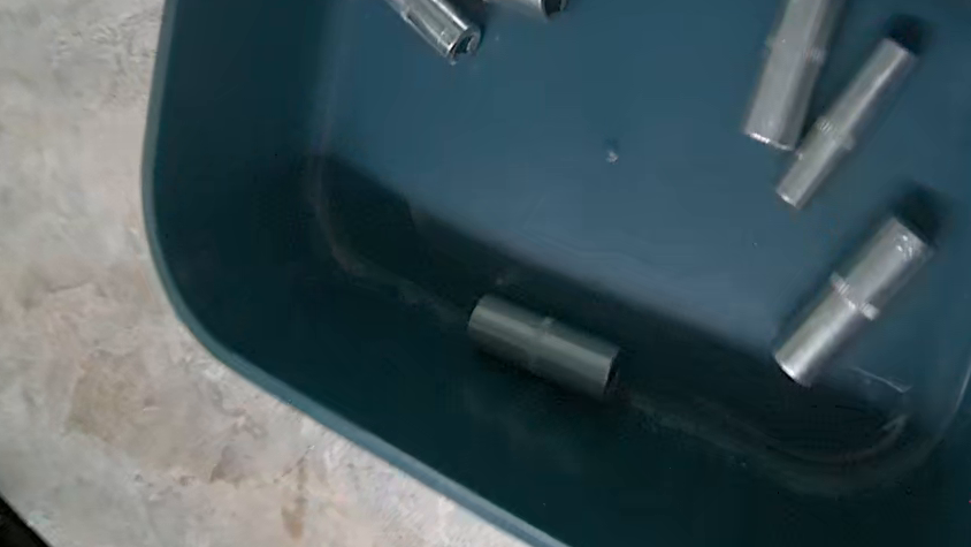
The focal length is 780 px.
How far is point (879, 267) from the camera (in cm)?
20.0
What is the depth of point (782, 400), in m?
0.214
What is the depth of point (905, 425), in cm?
20.1
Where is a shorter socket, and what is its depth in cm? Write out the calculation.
Location: (865, 286)
Endpoints: (784, 370), (914, 232)
Span in pixels = sqrt((914 - 784)^2 + (370 - 232)^2) = 190 px
Physical span ≈ 4.8 cm
Distance = focal length * physical span / span in pixels = 780 * 4.8 / 190 = 19.7 cm
